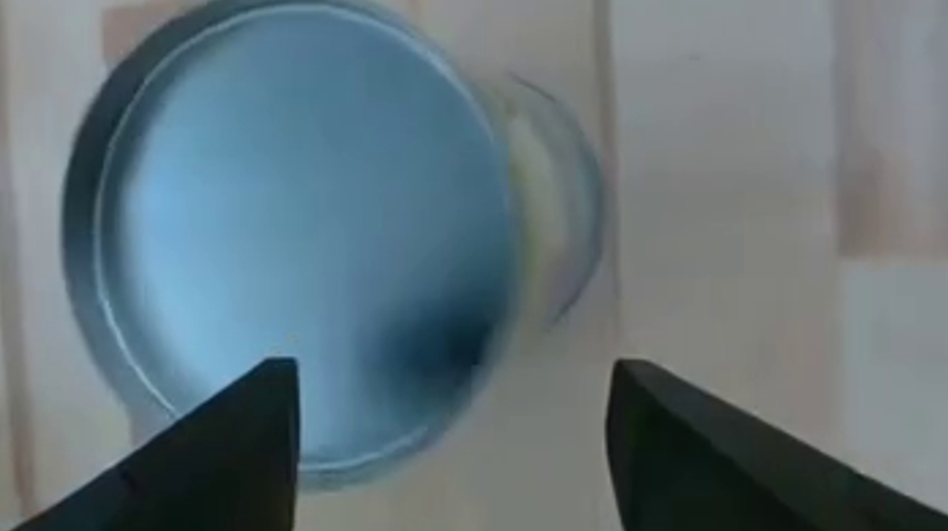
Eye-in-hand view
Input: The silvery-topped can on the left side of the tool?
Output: Yep.
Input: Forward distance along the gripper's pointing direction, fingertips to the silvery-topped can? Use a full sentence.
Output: The along-axis distance from the fingertips to the silvery-topped can works out to 1.6 cm.
